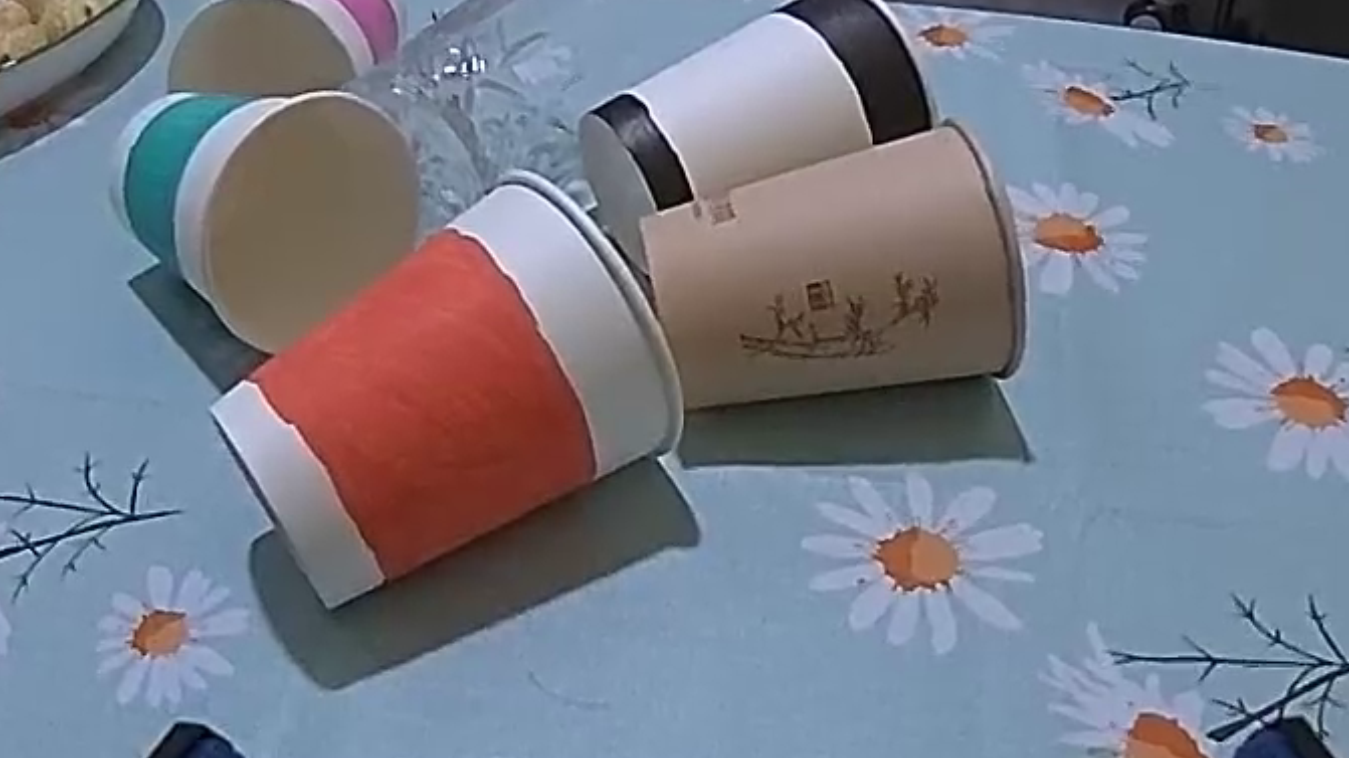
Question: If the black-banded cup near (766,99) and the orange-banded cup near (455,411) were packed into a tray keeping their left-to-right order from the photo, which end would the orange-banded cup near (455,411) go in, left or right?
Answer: Left

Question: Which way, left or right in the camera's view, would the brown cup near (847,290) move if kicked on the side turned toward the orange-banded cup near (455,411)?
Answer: Right

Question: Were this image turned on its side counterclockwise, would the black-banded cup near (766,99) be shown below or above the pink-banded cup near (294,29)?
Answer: Above

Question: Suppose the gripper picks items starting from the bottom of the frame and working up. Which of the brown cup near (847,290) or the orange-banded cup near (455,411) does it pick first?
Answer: The orange-banded cup

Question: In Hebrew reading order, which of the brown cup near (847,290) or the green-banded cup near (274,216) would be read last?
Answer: The green-banded cup

